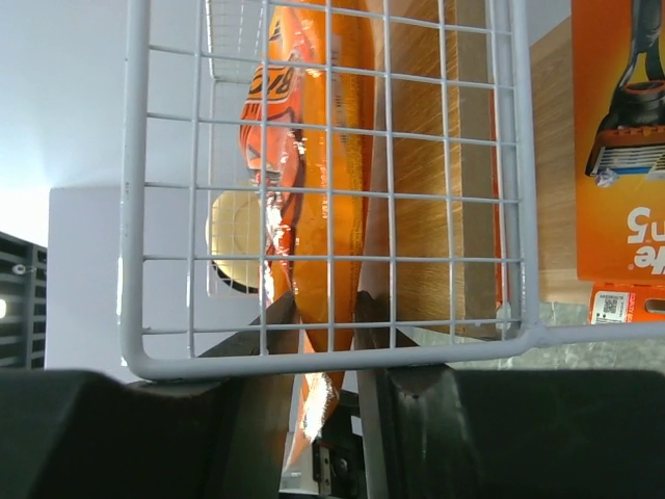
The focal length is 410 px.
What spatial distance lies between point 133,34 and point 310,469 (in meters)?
0.435

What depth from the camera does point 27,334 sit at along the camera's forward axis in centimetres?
278.1

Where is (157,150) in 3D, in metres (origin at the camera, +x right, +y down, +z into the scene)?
(-0.381, -0.202, 0.847)

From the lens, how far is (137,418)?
4.1cm

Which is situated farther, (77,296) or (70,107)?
(77,296)

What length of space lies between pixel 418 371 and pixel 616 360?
0.556 metres

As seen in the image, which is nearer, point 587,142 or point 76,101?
point 587,142

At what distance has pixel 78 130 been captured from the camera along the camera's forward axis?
73.8 centimetres

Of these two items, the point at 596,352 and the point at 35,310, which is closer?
the point at 596,352

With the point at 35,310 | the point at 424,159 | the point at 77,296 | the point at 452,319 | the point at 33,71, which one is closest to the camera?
the point at 452,319

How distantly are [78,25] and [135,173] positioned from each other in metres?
0.588

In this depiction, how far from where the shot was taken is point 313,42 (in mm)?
109

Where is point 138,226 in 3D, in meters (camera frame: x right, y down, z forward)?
(-0.035, -0.004, 0.071)

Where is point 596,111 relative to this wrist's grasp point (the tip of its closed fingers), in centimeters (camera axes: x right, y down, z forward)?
(14.5, -9.2, 7.1)

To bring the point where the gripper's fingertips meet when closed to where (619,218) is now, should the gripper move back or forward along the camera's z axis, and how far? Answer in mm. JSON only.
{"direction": "forward", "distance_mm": 56}

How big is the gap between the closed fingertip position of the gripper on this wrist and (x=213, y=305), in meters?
0.905

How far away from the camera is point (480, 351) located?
0.275 feet

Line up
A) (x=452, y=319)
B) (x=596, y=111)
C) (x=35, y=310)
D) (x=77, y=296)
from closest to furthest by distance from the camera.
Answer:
1. (x=452, y=319)
2. (x=596, y=111)
3. (x=77, y=296)
4. (x=35, y=310)

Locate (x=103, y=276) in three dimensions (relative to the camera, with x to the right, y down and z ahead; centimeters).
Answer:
(-57.4, 6.9, 98.2)

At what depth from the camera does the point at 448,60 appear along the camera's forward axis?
0.329ft

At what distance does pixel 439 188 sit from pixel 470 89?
0.080 feet

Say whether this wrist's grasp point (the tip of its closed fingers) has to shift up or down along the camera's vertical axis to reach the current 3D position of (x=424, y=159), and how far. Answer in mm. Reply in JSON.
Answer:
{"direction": "up", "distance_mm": 42}

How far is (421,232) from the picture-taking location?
0.114 meters

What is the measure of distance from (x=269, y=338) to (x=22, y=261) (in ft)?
11.061

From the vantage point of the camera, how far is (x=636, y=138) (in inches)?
7.80

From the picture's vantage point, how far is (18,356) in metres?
2.713
